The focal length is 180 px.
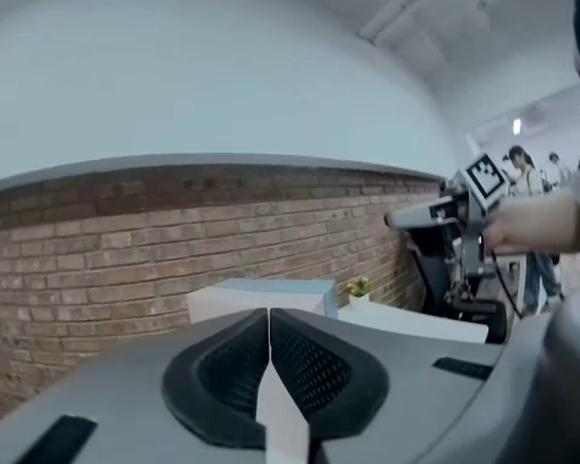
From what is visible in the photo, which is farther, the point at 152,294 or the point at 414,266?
the point at 414,266

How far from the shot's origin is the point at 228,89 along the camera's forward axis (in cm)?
53.1

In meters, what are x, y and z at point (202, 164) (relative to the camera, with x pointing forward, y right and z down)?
(0.608, -0.323, -0.252)

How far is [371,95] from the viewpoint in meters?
1.009

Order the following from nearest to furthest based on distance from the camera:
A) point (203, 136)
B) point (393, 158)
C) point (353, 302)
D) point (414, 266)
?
point (203, 136)
point (353, 302)
point (393, 158)
point (414, 266)

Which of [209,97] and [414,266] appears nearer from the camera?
[209,97]

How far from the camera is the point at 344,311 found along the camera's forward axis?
82.7 cm

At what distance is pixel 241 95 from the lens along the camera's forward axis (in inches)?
21.83

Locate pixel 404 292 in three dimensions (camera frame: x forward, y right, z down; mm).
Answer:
(1184, 803, 425)

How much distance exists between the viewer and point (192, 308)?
1.007 ft

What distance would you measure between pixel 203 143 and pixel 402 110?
5.187 feet

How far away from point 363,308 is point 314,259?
0.332 meters

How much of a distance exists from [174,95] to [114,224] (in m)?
0.473

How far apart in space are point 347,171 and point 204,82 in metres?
0.813

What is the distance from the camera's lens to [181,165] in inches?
22.42

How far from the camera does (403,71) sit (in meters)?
1.543

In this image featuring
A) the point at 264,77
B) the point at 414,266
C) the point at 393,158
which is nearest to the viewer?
the point at 264,77

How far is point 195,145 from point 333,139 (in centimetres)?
57.8

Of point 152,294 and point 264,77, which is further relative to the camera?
point 264,77

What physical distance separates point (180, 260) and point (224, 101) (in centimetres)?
57.2

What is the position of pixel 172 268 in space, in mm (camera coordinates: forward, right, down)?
(540, -387, 127)

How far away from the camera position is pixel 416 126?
4.391 ft

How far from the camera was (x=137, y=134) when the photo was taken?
0.382 m
